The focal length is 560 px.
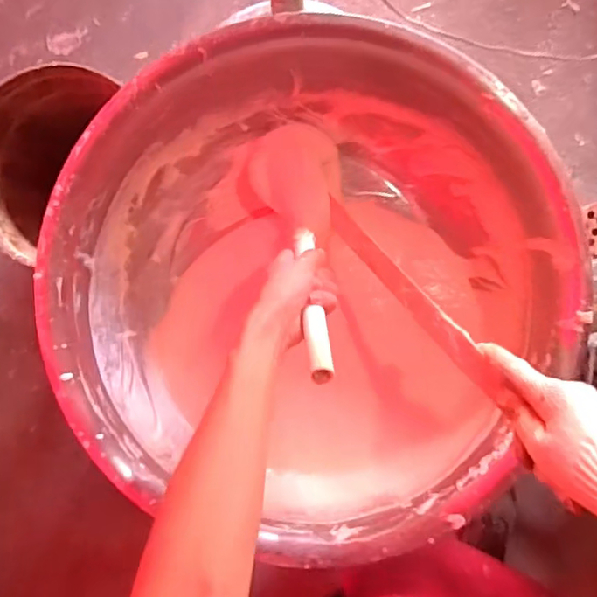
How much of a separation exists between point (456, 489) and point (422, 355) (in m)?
0.153

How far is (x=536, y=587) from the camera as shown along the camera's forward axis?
70.3 cm

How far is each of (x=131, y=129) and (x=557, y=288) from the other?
0.443 metres

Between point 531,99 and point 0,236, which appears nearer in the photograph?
point 0,236

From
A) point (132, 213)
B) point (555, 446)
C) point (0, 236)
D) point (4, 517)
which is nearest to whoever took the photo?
point (555, 446)

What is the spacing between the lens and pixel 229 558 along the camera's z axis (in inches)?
13.73

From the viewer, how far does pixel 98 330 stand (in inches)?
23.70

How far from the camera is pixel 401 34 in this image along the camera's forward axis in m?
0.516

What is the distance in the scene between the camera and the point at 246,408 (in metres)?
0.423

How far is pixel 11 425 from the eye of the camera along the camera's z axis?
1.215 m

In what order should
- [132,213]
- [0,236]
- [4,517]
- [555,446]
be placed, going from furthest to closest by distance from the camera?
[4,517]
[0,236]
[132,213]
[555,446]

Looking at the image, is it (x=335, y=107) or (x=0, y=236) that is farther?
(x=0, y=236)

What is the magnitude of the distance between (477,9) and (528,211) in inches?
35.51

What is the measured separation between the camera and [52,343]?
0.548m

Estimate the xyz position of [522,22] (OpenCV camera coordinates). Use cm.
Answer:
(50.0, -61.8, 125.6)

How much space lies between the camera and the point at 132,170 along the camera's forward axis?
60.1 centimetres

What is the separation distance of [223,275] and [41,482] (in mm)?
816

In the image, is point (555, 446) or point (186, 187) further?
point (186, 187)

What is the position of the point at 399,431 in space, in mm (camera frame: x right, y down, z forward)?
(114, 151, 650)

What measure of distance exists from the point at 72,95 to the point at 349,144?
1.760ft

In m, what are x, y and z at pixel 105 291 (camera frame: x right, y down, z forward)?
(-0.216, -0.008, 0.623)

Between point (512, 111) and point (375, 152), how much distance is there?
179mm

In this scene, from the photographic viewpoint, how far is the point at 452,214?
2.173 ft
